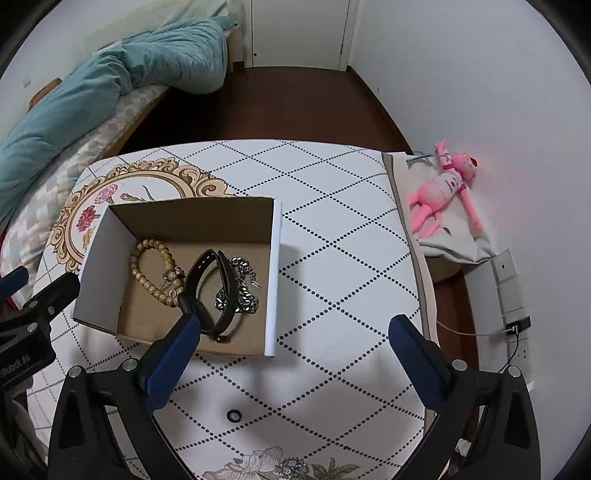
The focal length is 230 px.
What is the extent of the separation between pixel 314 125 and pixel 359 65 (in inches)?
37.75

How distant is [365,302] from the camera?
21.2 cm

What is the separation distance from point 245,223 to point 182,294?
85 mm

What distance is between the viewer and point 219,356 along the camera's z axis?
182 mm

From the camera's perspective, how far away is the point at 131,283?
20.3 cm

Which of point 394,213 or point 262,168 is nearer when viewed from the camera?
point 394,213

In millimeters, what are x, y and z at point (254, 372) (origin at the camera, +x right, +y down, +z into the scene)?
(-34, 107, 178)

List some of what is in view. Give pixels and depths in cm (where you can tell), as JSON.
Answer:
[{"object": "black strap", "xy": [207, 281], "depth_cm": 21.2}, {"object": "silver chain", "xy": [240, 288]}, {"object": "tan bead bracelet", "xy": [151, 270]}, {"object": "small black ring", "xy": [233, 415]}, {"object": "pink plush toy", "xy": [443, 192], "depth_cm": 55.5}, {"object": "open cardboard box", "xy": [273, 266], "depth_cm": 14.9}]

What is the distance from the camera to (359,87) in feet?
4.555

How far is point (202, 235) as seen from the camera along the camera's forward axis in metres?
0.220

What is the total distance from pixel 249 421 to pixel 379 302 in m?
0.168

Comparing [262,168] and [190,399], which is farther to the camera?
[262,168]

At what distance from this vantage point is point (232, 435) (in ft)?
0.483

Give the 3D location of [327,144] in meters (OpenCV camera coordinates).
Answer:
(0.053, -0.160, 0.320)

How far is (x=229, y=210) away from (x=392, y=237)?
0.181 m

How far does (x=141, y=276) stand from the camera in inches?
7.98

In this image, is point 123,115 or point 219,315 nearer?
point 219,315

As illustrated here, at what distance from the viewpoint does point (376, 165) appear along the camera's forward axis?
305 millimetres
